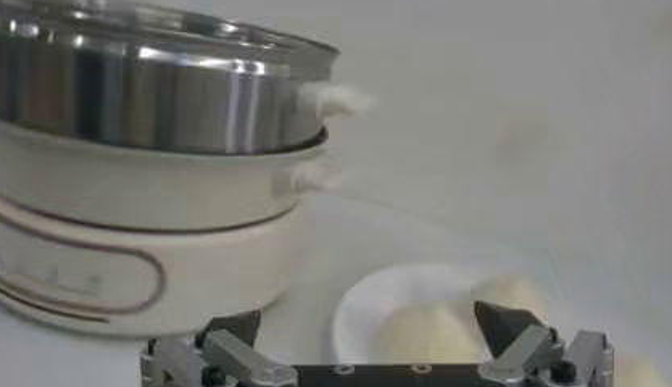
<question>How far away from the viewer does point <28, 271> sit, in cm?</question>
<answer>~33.2 cm</answer>
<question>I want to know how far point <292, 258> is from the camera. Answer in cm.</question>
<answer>~41.4 cm</answer>
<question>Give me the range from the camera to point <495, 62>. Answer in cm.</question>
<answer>~66.2 cm</answer>
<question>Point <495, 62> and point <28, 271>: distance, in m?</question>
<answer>~0.555 m</answer>
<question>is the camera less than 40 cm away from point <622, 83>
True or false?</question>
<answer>False</answer>
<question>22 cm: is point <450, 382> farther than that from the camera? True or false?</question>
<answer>False</answer>
